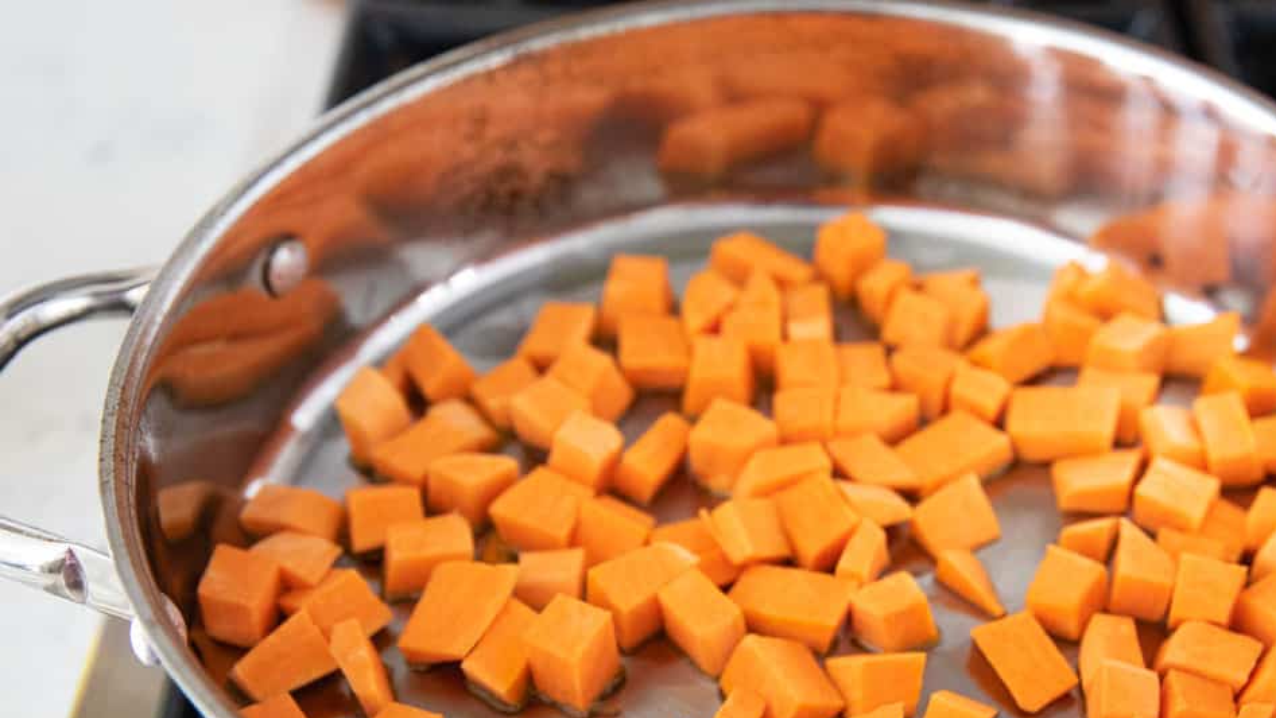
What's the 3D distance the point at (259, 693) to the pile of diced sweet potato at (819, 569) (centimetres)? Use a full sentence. The distance of the point at (259, 693) from the pile of diced sweet potato at (819, 569) is about 12.7 cm.
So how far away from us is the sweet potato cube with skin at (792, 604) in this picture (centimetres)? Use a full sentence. The distance from the camera to the sweet potato cube with skin at (792, 604) comes out to 52.3 cm.
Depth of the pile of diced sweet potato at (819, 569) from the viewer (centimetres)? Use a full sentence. The depth of the pile of diced sweet potato at (819, 569) is 54.1 cm.
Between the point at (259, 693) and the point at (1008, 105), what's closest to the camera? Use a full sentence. The nearer to the camera, of the point at (259, 693) and the point at (1008, 105), is the point at (259, 693).
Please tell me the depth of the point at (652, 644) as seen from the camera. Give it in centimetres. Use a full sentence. By my estimate, the point at (652, 644) is 52.9 cm from the camera.
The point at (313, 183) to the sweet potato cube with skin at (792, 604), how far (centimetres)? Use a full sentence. The point at (313, 183) and the sweet potato cube with skin at (792, 604) are 14.9 cm apart.
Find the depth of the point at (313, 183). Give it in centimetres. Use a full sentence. Relative to the camera, the point at (313, 183) sits at a depth of 55.0 cm.
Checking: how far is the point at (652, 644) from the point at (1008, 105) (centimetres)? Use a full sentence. The point at (652, 644) and the point at (1008, 105) are 16.9 cm apart.
